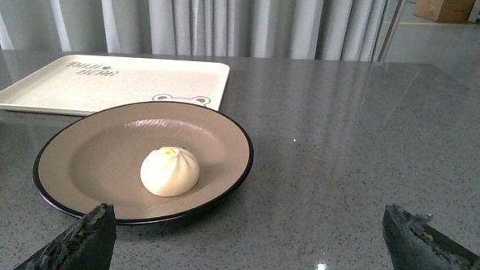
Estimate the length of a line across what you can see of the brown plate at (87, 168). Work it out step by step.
Actual size ≈ 21.3 cm
Edges: (34, 176), (252, 149)
Apparent size = sqrt((252 - 34)^2 + (176 - 149)^2) = 220 px
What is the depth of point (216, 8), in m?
0.747
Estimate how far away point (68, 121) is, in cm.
50.3
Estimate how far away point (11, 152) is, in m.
0.426
